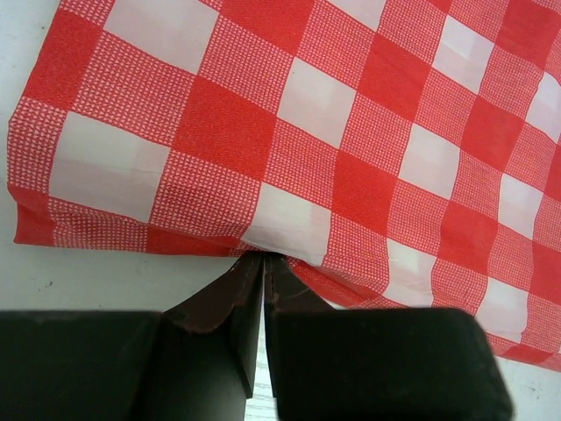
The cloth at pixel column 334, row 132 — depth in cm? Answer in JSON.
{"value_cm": 14.8}
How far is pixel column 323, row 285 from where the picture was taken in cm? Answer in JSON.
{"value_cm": 15.0}
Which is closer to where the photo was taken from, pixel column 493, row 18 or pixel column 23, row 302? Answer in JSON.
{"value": "pixel column 23, row 302"}
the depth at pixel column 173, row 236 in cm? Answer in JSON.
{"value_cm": 13.0}
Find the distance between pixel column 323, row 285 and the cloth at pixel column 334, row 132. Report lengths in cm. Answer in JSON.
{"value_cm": 6.7}
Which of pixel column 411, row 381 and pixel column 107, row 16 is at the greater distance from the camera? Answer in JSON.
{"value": "pixel column 107, row 16"}
